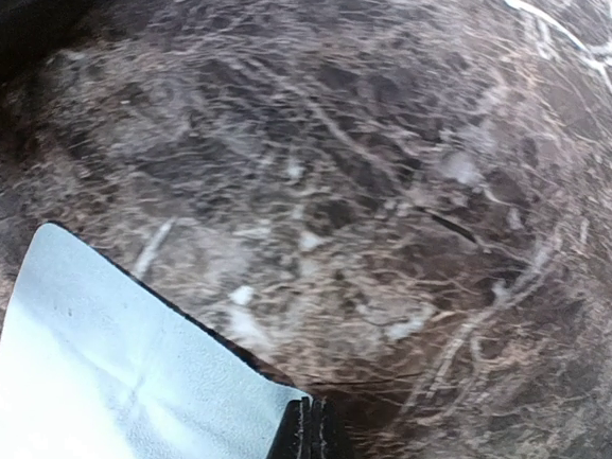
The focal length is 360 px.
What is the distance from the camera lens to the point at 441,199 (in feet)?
0.340

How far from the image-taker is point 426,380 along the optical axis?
3.84 inches

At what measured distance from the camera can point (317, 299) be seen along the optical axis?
0.101m

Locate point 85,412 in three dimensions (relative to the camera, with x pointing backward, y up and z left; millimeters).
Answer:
(-98, -63, 76)

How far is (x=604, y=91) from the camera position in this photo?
4.22 inches

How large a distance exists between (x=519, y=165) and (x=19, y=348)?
0.189 metres

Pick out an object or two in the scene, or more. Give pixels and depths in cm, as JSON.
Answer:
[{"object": "cloth", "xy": [119, 399], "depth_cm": 9.9}]

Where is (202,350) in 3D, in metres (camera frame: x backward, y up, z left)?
(-0.100, -0.036, 0.031)

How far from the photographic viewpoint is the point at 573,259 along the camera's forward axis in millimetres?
100

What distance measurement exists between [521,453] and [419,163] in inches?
4.12

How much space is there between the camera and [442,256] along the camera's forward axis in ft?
0.334

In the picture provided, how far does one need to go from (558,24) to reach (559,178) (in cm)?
7.2

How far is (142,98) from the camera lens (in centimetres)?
11.0

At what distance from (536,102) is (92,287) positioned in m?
0.165

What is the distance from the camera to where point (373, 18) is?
0.366 ft
